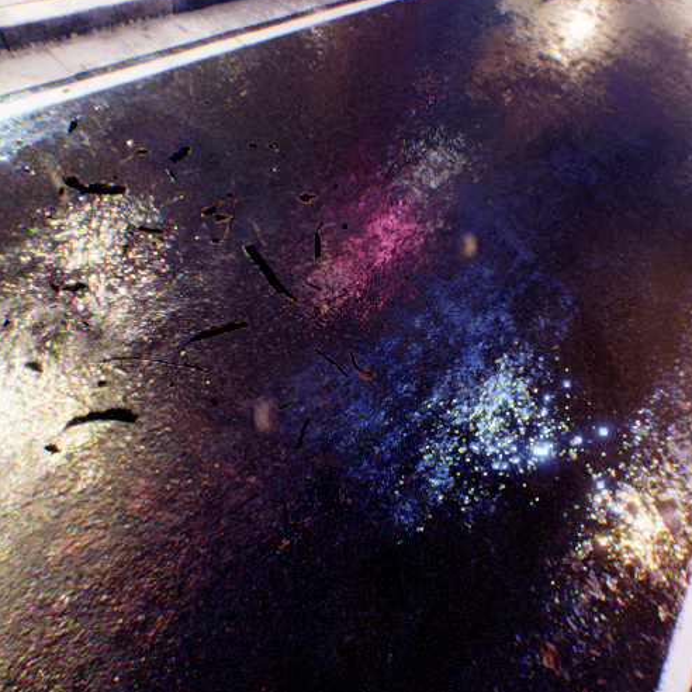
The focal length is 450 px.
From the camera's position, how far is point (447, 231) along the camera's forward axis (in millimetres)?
3363

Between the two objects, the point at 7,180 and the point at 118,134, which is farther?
the point at 118,134

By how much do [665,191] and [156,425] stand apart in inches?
193

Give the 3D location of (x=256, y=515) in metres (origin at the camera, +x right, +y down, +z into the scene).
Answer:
(-0.41, 0.80, 2.23)

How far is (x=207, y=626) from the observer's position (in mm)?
2006

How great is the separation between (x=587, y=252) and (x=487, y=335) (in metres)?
1.38

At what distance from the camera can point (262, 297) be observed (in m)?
2.81

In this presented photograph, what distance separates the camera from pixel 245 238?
3005 mm

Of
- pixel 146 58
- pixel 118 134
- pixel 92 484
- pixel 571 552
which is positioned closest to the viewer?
pixel 92 484

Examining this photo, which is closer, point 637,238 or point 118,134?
point 118,134

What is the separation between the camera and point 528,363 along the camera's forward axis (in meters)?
2.90

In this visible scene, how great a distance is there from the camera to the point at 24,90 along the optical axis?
329cm

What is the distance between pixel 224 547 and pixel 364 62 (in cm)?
436

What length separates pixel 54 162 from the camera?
3.04 meters

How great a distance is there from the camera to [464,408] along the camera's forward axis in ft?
8.76

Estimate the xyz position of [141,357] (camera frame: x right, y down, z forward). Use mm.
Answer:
(-1079, 54, 2507)

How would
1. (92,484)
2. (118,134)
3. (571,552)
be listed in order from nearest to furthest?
(92,484) < (571,552) < (118,134)

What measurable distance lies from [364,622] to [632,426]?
2022mm

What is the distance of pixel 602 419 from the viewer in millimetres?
2788

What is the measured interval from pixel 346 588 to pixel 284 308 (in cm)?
154

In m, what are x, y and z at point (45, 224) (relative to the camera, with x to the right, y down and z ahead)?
(-1.78, -0.74, 2.81)

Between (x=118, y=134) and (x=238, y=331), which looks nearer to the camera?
(x=238, y=331)

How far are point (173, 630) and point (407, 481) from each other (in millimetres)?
1200
